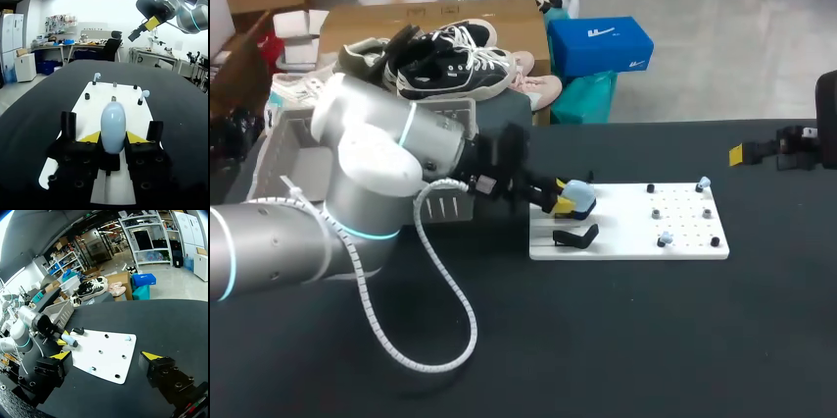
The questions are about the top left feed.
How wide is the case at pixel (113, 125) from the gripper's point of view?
0.9 inches
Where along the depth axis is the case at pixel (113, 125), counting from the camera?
3.6 inches
